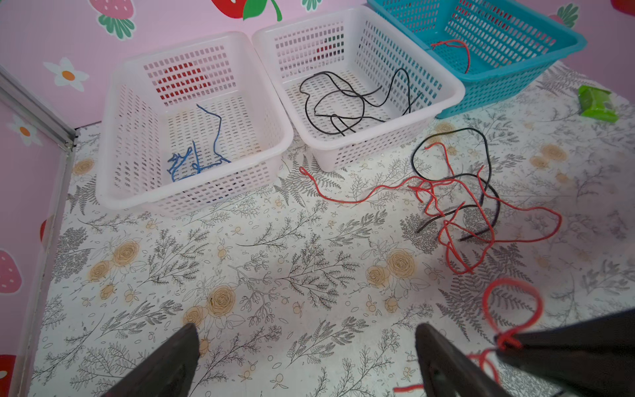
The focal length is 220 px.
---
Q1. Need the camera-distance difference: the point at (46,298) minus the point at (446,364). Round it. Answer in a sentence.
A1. Depth difference is 26 cm.

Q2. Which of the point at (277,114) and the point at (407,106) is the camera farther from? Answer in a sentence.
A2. The point at (407,106) is further away.

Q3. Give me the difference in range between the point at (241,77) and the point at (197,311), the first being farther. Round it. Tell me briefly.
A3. Roughly 19 cm.

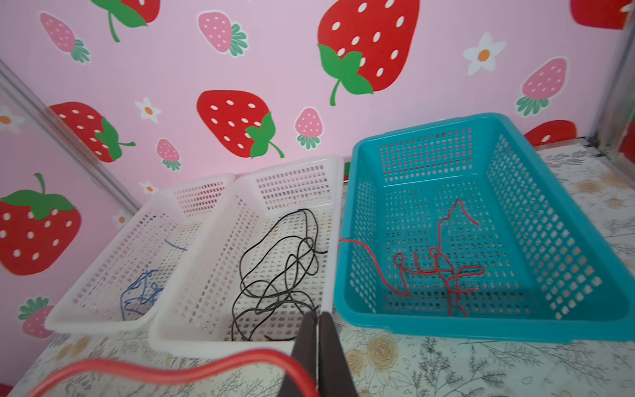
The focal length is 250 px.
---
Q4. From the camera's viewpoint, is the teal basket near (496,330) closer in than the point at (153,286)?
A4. Yes

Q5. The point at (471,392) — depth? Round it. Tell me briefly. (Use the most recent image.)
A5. Close to 27 cm.

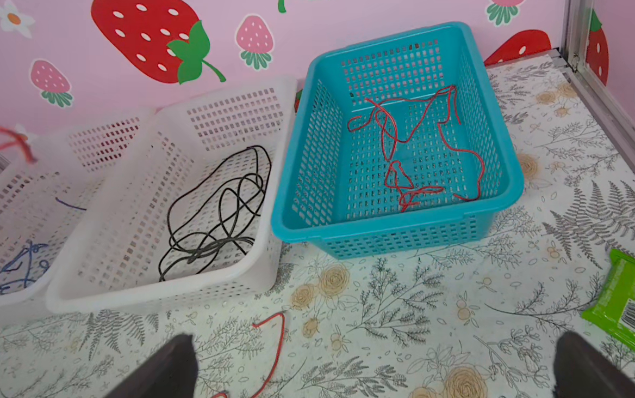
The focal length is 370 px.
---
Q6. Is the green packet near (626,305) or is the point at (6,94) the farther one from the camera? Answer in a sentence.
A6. The point at (6,94) is deeper.

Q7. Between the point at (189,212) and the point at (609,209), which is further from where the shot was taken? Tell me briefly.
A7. The point at (189,212), I'd say.

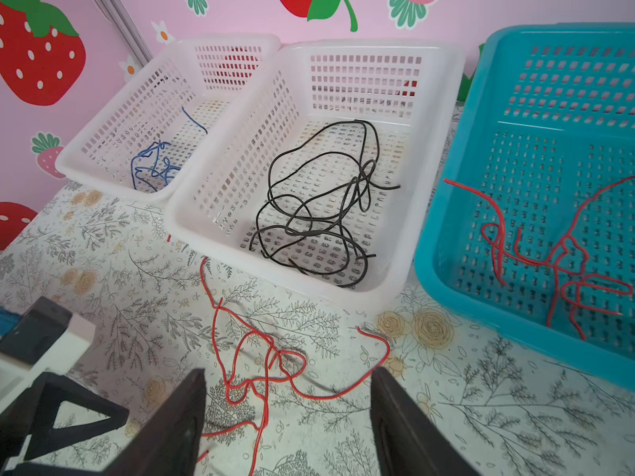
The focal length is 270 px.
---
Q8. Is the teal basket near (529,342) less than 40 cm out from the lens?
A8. Yes

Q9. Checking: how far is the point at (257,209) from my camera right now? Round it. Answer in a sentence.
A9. That's 40 cm.

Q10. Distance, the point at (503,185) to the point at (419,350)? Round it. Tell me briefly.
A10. Around 22 cm, point to point.

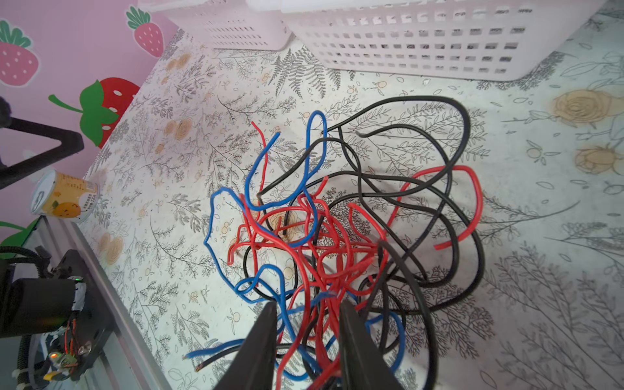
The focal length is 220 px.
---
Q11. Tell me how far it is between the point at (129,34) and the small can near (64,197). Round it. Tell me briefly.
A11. roughly 37 cm

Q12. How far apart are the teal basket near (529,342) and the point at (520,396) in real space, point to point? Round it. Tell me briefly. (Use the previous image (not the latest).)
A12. Roughly 11 cm in a straight line.

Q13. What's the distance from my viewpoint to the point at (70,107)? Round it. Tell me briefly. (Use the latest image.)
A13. 46 cm, roughly.

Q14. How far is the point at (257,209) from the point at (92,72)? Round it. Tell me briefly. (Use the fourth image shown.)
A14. Roughly 56 cm in a straight line.

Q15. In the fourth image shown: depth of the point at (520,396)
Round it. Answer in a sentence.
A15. The point at (520,396) sits about 26 cm away.

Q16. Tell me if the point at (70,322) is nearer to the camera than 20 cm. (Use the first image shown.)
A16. No

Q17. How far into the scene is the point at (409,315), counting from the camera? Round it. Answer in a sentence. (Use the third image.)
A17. The camera is 40 cm from the point at (409,315).

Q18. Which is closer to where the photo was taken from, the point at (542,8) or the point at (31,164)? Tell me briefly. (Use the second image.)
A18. Looks like the point at (542,8).

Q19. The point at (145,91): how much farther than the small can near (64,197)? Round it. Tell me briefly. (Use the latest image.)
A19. Roughly 11 cm farther from the camera.

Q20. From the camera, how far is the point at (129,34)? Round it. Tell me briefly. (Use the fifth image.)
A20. Roughly 50 cm.

